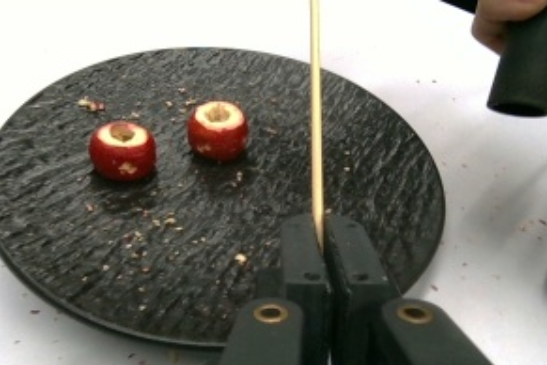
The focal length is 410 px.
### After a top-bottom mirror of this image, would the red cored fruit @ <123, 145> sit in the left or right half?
left

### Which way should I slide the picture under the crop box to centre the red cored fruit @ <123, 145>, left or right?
right

